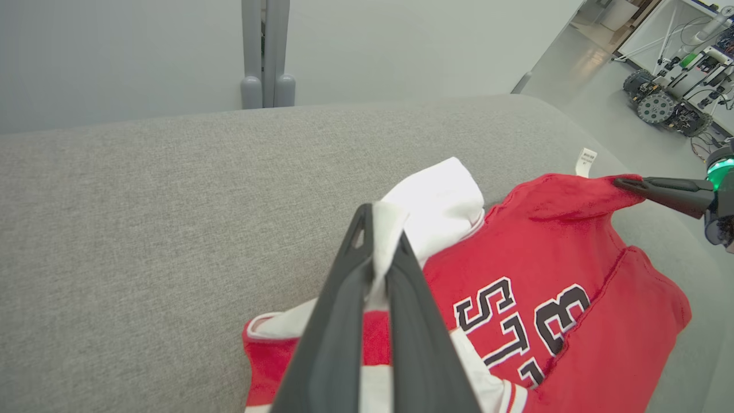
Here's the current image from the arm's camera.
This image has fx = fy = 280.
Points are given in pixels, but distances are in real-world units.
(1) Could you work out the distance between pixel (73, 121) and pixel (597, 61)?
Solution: 379.3 centimetres
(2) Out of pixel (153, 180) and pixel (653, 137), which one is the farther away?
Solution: pixel (653, 137)
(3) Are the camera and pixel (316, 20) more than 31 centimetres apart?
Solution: yes
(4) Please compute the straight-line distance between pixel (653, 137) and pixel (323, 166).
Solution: 262.4 centimetres
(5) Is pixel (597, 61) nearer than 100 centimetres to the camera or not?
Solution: no
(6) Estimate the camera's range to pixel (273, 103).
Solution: 61.2 centimetres
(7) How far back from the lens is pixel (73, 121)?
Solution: 43.4 centimetres
